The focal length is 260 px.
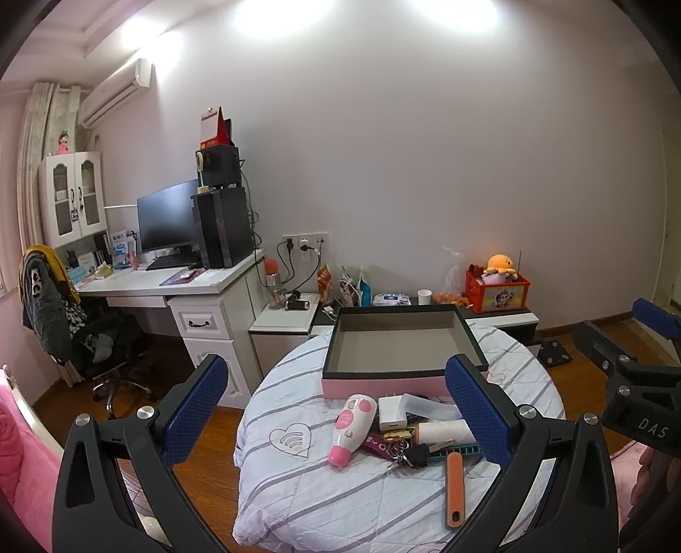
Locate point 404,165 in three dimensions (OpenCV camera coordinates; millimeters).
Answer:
(347, -568, 1183)

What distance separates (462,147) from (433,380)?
1.213m

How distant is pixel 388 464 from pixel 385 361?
22.7cm

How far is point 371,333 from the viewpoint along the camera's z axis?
1.916ft

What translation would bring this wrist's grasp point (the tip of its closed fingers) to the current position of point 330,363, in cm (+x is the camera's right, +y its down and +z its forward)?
(-0.7, 11.2, 31.8)

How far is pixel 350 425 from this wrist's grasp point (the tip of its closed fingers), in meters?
0.237

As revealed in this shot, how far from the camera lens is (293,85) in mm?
1092

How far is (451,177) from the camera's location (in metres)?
1.163

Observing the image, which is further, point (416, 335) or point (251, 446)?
point (416, 335)

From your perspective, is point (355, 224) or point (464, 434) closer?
point (464, 434)

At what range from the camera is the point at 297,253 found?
55.44 inches

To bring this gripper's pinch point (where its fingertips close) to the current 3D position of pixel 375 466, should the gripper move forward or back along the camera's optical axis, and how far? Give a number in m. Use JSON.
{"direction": "forward", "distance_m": 0.148}

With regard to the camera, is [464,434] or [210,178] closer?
[464,434]

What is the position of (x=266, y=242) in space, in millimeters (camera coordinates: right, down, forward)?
(-380, -209, 1427)

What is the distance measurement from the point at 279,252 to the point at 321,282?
11.81 inches

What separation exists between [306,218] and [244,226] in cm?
32.8

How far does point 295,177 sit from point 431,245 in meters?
0.792

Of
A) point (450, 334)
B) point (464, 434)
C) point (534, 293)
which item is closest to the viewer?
point (464, 434)

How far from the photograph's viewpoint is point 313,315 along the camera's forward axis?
49.96 inches

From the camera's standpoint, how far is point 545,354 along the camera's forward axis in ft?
4.092

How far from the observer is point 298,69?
1.056 m

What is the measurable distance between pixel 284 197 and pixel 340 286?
559 mm

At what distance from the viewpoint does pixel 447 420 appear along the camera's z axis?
31.6 centimetres

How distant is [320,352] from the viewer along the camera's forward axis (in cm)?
53.8

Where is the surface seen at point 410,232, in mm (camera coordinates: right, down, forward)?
(392, -243, 1295)

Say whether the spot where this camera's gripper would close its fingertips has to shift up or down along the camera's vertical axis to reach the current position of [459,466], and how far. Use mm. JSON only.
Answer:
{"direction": "down", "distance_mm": 196}

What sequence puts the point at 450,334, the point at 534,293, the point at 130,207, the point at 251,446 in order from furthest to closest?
the point at 130,207
the point at 534,293
the point at 450,334
the point at 251,446
